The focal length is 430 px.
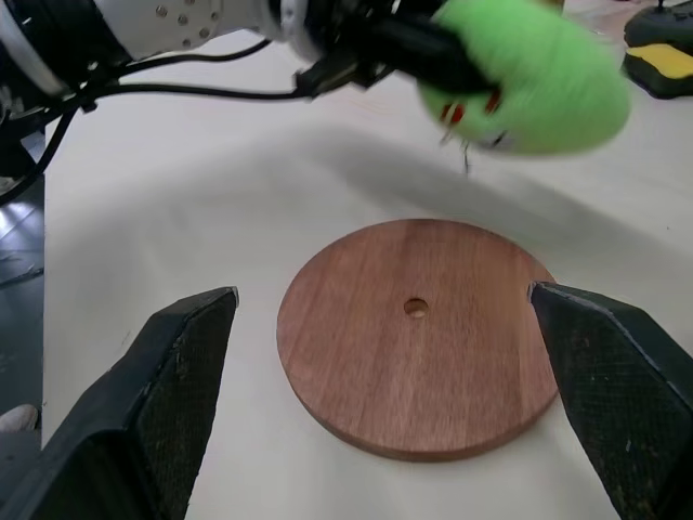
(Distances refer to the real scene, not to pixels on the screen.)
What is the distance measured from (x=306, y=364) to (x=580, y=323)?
13.0cm

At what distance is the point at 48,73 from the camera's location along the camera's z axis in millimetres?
215

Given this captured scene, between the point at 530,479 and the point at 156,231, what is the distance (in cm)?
26.5

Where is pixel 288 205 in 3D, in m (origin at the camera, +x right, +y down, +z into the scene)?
(-0.036, -0.038, 0.299)

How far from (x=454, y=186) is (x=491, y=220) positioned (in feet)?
0.132

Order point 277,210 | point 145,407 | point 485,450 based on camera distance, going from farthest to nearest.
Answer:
point 277,210 > point 485,450 > point 145,407

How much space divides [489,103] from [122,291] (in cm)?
22.9

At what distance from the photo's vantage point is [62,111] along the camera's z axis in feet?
0.767

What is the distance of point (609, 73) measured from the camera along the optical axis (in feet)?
0.536

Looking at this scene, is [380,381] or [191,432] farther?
[380,381]

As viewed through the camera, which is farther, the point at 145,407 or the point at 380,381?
the point at 380,381

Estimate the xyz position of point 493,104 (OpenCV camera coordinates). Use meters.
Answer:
(0.064, -0.065, 0.177)

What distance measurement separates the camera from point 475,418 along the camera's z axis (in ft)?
0.535

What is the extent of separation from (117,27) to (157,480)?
0.757 feet

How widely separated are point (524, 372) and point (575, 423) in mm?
95

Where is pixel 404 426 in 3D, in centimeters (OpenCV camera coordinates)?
(2.5, 6.5, 16.5)

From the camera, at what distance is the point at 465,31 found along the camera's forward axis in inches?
6.79

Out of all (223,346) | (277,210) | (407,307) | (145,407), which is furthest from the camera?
(277,210)

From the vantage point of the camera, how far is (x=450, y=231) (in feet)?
0.773

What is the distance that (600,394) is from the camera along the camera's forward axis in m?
0.075

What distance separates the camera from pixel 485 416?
0.163 metres

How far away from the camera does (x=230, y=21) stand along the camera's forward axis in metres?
0.233

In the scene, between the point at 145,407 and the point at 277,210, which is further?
the point at 277,210
